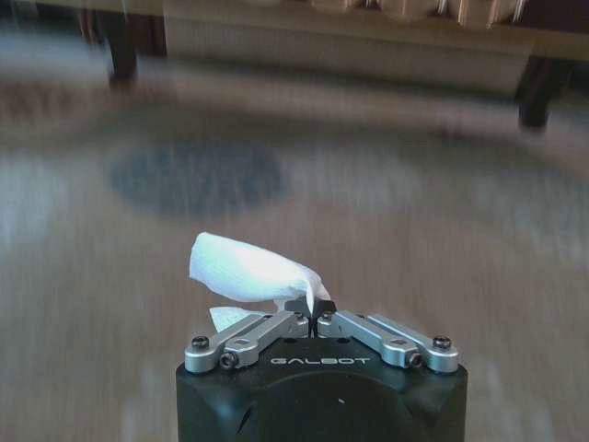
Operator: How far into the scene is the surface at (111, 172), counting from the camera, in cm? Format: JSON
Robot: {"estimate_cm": 66.5}
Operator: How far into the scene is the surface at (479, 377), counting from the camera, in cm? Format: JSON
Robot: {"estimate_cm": 38.0}
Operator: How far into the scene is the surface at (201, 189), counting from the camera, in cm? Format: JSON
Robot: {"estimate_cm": 64.8}
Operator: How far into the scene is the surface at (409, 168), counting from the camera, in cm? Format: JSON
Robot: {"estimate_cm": 79.7}
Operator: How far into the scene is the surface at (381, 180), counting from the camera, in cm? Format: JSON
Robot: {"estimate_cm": 73.3}
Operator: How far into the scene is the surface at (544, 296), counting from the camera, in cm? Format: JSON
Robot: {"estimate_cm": 48.7}
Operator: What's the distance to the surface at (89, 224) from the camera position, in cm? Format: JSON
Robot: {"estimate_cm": 52.7}
